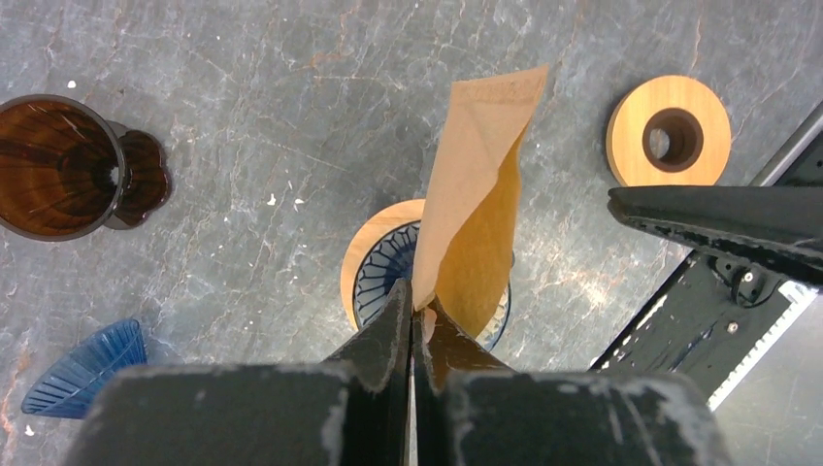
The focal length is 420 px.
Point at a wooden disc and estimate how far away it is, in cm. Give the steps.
Pixel: (673, 106)
Edges: (606, 131), (730, 129)
Apparent size = √((730 − 606)² + (131 − 129)²) = 124 px
Physical size ≈ 12.1 cm
Depth = focal length × physical size ÷ apparent size = 420 × 12.1 ÷ 124 = 41.0 cm
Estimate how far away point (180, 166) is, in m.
0.385
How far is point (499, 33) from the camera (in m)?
0.399
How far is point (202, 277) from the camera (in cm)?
39.4
